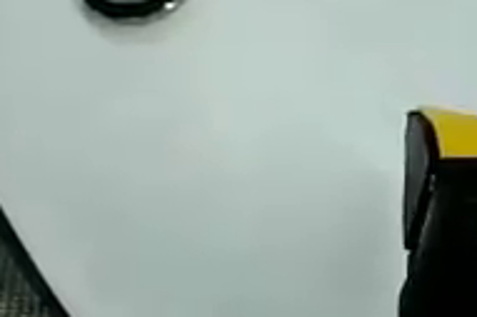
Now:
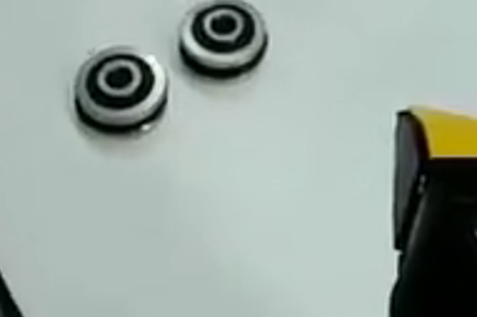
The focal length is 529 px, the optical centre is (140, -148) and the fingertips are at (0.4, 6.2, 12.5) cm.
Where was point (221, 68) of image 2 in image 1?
out of view
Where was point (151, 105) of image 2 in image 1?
out of view
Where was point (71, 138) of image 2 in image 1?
[76, 29]
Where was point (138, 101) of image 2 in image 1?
out of view
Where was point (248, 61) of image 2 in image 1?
out of view
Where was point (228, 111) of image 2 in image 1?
out of view
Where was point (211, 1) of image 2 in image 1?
out of view
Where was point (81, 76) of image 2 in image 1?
out of view
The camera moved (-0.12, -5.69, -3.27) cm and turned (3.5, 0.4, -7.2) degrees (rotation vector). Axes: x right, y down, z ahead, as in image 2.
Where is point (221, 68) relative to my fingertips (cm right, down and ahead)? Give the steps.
Same point in image 1: out of view, so can't triangulate
Depth by eye ≈ 22.9 cm
Right of the camera ≈ 3.7 cm
Down from the camera ≈ 10.0 cm
Offset = (right, down, depth) − fingertips = (3.7, 10.0, 22.9) − (0.4, 6.2, 12.5) = (3.3, 3.8, 10.4) cm
Would the fingertips close on that exact spot? no
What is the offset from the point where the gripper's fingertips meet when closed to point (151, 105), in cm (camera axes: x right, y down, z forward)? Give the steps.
Same point in image 1: out of view, so can't triangulate
Depth by eye ≈ 21.2 cm
Right of the camera ≈ 0.5 cm
Down from the camera ≈ 11.0 cm
Offset = (right, down, depth) − fingertips = (0.5, 11.0, 21.2) − (0.4, 6.2, 12.5) = (0.1, 4.8, 8.7) cm
Would the fingertips close on that exact spot? no
